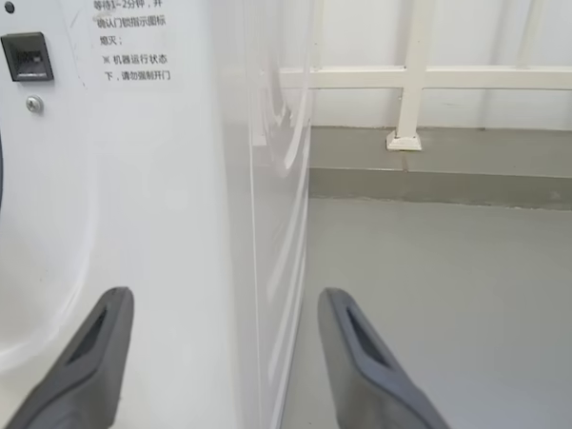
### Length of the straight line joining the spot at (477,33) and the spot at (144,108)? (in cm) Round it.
Roughly 112 cm

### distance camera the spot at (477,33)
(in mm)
Roughly 1152 mm

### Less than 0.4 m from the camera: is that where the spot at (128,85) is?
Yep

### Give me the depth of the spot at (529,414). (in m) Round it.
Roughly 0.60 m

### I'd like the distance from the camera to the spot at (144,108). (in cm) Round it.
Roughly 20 cm

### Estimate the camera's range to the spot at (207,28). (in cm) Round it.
Roughly 18 cm

